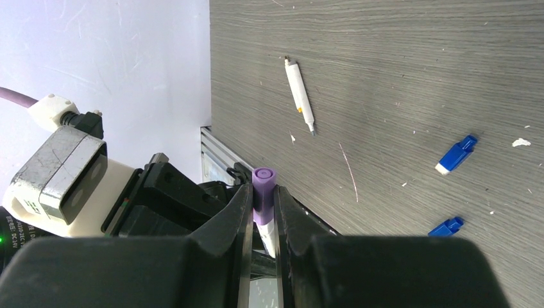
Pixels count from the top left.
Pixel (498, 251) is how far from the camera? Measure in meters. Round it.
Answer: 0.23 m
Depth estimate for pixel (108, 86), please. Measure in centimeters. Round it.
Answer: 60 cm
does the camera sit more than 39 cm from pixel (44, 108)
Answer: no
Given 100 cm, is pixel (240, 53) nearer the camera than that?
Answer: yes
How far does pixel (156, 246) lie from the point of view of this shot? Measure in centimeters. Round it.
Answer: 3 cm
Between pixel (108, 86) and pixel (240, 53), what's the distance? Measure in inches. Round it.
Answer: 12 in
